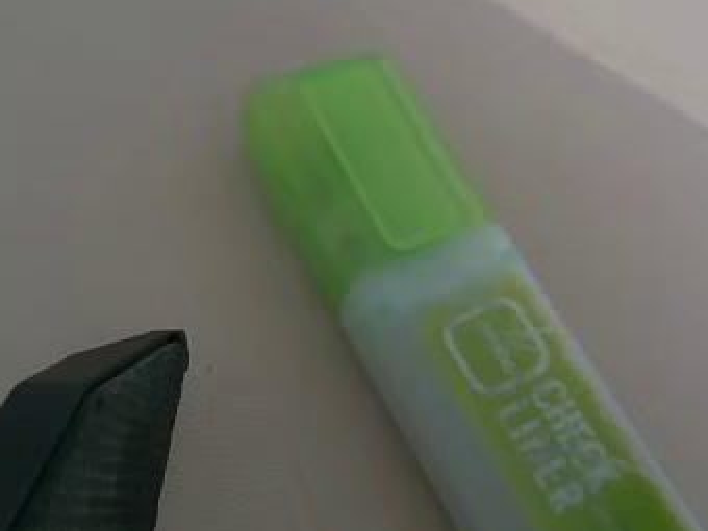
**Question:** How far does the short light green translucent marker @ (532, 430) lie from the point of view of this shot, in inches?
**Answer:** 3.8 in

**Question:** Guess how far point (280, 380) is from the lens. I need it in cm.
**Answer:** 11.4 cm

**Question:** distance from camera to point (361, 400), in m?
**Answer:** 0.114 m

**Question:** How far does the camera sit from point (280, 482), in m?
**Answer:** 0.106 m

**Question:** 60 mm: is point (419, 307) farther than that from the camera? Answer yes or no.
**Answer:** yes

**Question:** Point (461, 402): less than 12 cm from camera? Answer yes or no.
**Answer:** yes

